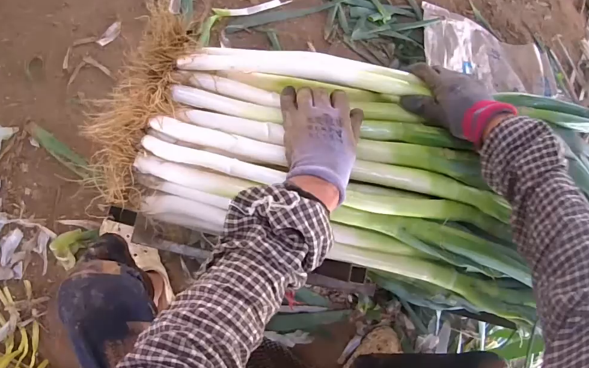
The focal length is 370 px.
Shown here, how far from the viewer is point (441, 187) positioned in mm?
444

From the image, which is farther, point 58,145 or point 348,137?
point 58,145

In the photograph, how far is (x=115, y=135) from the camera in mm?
410

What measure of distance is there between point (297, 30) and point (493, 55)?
755 mm

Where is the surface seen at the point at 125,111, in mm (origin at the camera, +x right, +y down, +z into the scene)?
(-200, -90, 407)

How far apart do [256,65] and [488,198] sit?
0.350m

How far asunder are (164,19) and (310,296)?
64.8cm

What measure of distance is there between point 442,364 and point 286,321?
39.2cm

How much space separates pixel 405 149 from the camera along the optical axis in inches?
17.88

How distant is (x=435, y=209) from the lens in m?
0.443

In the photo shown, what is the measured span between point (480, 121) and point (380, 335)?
61.2cm

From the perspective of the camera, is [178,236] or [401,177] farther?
[178,236]

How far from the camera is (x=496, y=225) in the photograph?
437mm

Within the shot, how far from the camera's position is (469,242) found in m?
0.444

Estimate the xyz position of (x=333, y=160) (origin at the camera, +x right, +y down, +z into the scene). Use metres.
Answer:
(0.042, -0.025, 0.395)

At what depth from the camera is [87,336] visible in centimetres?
28.9

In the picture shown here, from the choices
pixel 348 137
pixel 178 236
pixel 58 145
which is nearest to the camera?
pixel 348 137

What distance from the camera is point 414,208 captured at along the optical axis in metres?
0.442

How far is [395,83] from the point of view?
0.468 meters

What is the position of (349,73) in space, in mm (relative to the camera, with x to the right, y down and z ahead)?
(77, -145, 473)

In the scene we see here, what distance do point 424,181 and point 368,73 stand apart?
0.157m

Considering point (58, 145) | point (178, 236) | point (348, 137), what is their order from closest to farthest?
1. point (348, 137)
2. point (178, 236)
3. point (58, 145)
